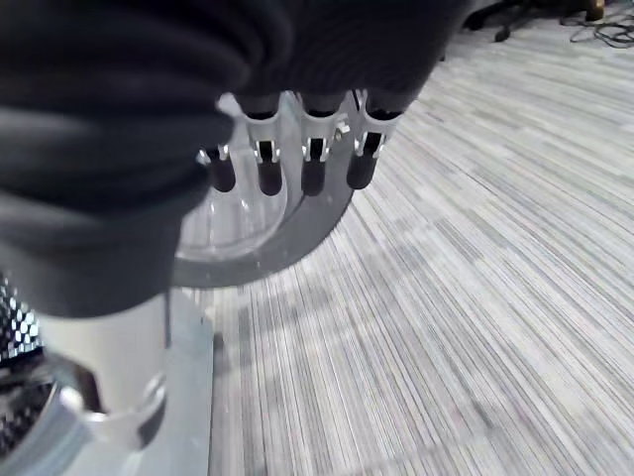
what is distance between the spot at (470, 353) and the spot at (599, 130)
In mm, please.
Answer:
753mm
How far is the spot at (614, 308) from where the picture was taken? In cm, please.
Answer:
50.5cm
